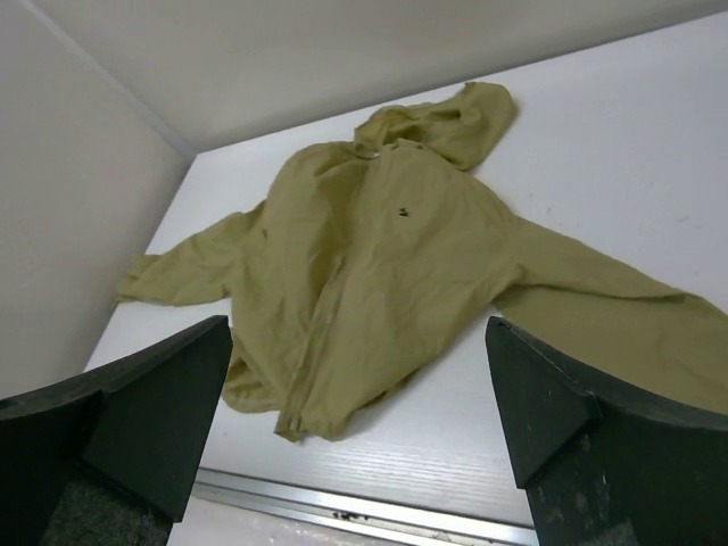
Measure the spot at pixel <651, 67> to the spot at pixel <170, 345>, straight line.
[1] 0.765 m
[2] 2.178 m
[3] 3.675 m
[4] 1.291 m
1
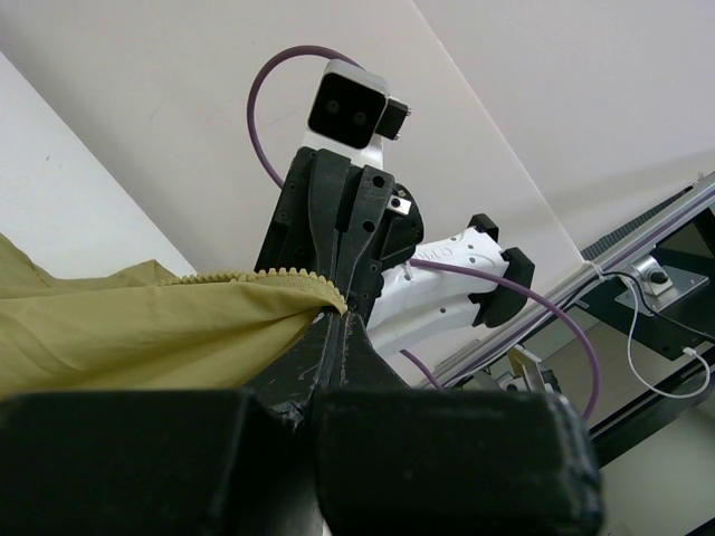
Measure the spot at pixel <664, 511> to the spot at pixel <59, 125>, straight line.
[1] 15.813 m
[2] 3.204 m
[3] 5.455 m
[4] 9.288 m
2
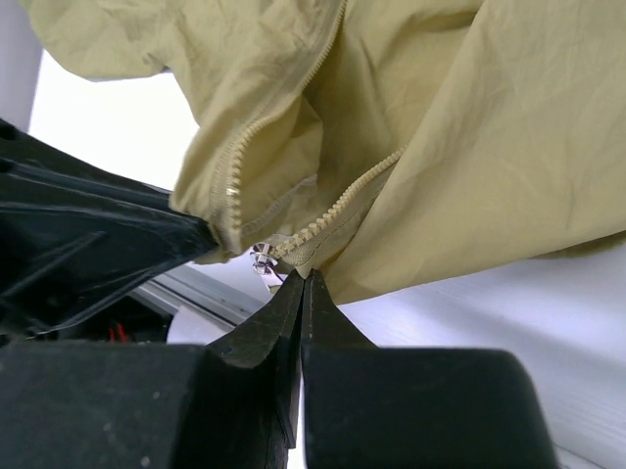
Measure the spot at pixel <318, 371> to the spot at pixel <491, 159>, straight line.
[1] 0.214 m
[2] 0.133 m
1
